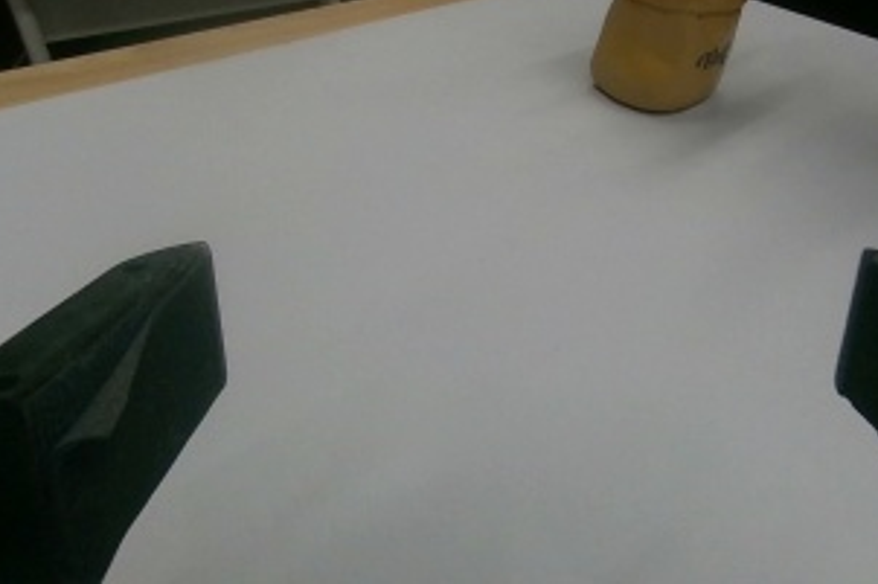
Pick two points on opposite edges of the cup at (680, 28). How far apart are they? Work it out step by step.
True size ≈ 7.1 cm
Edges: (611, 6), (730, 45)
Size in the image = sqrt((730 - 611)^2 + (45 - 6)^2) = 125 px
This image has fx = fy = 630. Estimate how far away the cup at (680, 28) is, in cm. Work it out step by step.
Depth = focal length * true size / size in the image = 630 * 7.1 / 125 = 35.8 cm
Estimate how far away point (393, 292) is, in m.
0.241
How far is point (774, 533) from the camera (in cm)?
17.6
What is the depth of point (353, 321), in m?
0.228
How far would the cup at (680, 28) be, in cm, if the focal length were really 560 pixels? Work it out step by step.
Depth = focal length * true size / size in the image = 560 * 7.1 / 125 = 31.8 cm
